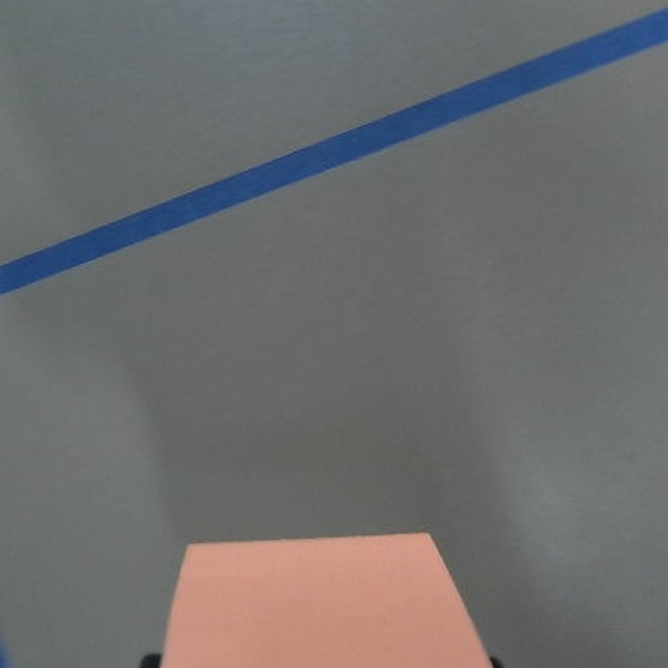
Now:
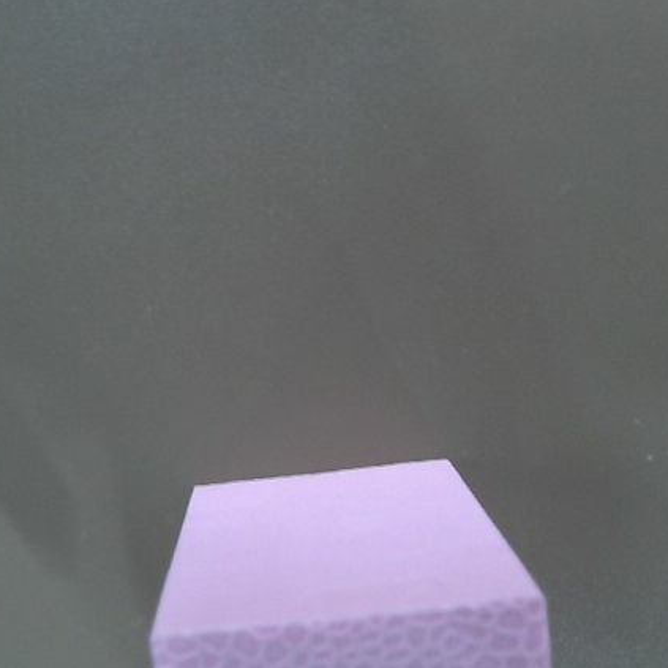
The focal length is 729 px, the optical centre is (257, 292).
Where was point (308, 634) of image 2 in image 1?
out of view
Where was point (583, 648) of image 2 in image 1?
out of view
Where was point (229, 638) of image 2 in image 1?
out of view
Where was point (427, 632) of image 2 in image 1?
out of view
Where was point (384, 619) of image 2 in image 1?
out of view
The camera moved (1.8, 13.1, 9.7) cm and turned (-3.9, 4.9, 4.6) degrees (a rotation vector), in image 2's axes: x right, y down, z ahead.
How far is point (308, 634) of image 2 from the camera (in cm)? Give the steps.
In image 1: out of view, so can't triangulate
Depth by eye ≈ 11.9 cm
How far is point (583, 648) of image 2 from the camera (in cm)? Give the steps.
In image 1: out of view, so can't triangulate
Depth by eye ≈ 18.1 cm
